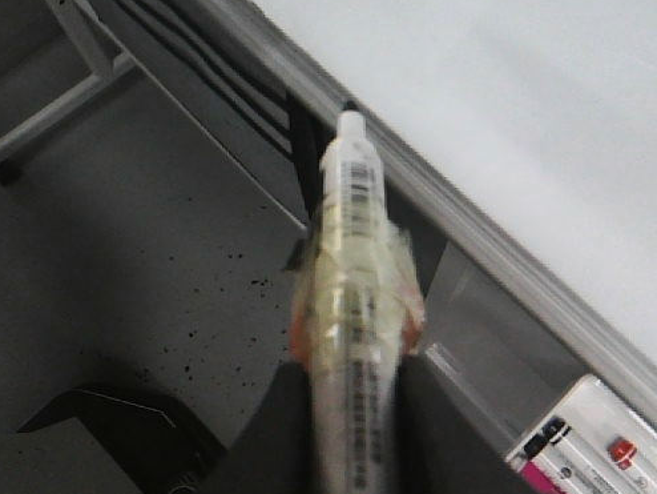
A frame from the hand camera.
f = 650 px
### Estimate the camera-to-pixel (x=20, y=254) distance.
117.6 cm

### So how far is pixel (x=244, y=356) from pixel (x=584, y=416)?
78.5 cm

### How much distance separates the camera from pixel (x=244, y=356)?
110.3 cm

